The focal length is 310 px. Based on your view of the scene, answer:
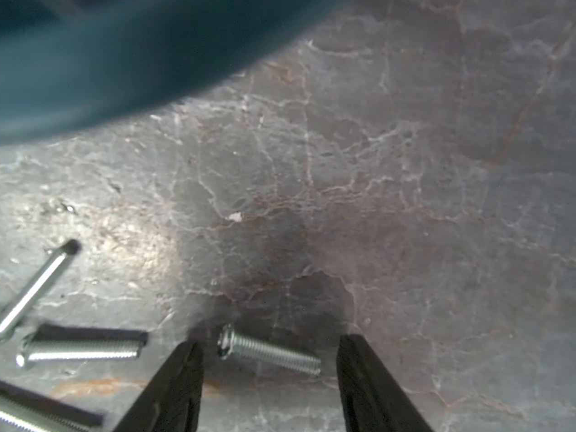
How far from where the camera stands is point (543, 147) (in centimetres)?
9.8

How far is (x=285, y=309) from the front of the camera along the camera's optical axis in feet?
0.337

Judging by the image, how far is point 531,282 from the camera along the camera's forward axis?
11.2 centimetres

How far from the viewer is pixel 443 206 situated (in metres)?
0.100

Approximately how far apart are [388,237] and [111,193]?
8.6cm

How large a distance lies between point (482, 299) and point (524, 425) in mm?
57

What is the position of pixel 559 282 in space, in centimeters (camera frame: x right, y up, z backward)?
(9.3, -2.1, -11.3)

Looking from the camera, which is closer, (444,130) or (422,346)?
(444,130)

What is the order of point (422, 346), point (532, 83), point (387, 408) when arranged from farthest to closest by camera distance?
point (422, 346) → point (532, 83) → point (387, 408)

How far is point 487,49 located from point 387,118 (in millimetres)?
33

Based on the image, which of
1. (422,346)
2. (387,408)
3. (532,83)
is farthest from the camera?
(422,346)

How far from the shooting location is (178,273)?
95 millimetres

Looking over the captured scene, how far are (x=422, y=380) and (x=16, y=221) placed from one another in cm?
14.2

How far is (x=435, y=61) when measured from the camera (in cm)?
8.6

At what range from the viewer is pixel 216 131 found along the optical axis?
0.085 m

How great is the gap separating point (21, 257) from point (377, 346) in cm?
11.6

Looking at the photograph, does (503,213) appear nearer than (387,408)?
No

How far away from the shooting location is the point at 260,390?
0.111 m

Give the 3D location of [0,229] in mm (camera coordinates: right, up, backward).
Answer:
(-84, -4, -85)

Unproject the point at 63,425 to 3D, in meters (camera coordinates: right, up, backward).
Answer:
(-0.074, -0.064, -0.102)

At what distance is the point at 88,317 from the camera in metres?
0.095
